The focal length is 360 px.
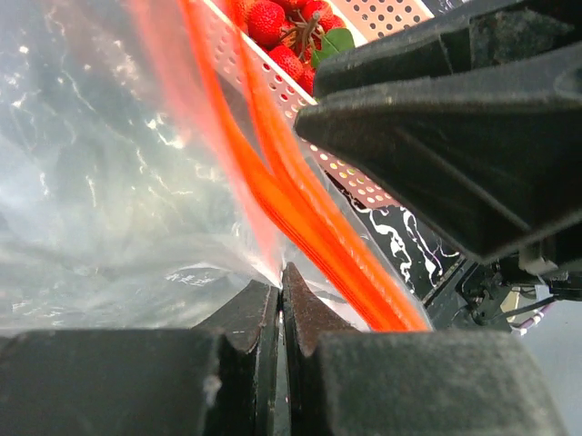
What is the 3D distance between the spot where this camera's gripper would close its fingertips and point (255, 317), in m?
0.07

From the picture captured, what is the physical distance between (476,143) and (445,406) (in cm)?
8.5

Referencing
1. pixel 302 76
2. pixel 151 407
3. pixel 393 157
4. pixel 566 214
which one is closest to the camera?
pixel 151 407

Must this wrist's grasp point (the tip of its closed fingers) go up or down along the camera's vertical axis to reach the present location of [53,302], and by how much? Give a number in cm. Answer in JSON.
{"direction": "down", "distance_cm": 4.7}

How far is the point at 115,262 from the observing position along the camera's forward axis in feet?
1.01

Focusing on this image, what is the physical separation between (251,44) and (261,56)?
1.4 centimetres

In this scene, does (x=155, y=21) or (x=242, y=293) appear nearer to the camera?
(x=242, y=293)

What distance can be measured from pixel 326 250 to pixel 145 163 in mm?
249

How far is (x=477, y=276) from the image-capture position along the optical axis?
1.596 ft

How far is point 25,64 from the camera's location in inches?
11.83

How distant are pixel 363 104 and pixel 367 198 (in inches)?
12.30

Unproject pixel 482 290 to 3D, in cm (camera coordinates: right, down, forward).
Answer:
(27.2, 9.6, 48.6)

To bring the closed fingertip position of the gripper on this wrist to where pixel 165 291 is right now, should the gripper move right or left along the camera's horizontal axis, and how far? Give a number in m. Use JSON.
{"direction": "left", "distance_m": 0.107}

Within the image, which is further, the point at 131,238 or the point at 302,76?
the point at 302,76

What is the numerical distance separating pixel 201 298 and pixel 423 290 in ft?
0.92

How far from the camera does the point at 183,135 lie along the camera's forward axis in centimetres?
34.9

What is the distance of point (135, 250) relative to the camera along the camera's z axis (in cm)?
31.7

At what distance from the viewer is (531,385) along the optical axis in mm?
30

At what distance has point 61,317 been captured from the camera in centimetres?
28.6

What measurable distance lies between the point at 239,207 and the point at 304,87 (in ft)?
0.44

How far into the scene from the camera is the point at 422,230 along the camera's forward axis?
1.518 ft

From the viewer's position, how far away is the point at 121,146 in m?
0.32

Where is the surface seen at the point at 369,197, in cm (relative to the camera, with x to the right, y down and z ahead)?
(9.6, -2.6, 40.2)

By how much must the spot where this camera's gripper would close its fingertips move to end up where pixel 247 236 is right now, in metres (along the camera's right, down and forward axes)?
(-0.035, -0.002, 0.215)

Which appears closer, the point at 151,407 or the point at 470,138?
the point at 151,407

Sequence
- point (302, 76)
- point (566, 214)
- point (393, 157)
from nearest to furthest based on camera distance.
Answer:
point (566, 214) → point (393, 157) → point (302, 76)

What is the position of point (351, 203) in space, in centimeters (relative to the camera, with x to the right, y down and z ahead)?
(7.9, -2.0, 42.2)
